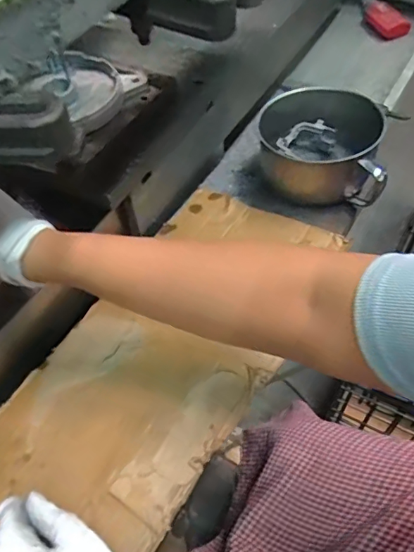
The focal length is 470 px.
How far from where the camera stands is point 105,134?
20.37 inches

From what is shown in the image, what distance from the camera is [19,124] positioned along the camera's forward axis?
26.4cm

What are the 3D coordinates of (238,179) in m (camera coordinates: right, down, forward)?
(0.042, -0.125, 0.637)

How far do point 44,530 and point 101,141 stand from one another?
1.212ft

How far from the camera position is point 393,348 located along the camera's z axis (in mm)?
261

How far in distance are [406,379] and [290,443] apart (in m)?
0.387

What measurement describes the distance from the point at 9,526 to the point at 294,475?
0.356 m

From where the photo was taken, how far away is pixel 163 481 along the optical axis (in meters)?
0.385

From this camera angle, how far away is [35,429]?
16.98 inches

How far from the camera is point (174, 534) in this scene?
96.3cm

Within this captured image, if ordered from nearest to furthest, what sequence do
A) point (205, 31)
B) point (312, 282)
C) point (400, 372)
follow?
1. point (400, 372)
2. point (312, 282)
3. point (205, 31)

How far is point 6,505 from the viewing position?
354 mm

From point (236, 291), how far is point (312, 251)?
0.194 feet

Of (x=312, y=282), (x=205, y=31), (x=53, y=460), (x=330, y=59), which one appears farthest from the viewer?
(x=330, y=59)

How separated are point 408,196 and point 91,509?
1.643 m

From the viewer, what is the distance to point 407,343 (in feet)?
0.834

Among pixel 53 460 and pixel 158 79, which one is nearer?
pixel 53 460

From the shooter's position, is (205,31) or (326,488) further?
(326,488)

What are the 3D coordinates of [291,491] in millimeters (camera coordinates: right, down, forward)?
(105, 266, 551)

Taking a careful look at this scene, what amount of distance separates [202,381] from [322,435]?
245mm

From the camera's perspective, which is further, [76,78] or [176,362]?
[76,78]

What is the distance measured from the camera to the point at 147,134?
558 mm

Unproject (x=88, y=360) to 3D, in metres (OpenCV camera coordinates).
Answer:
(-0.121, 0.087, 0.478)
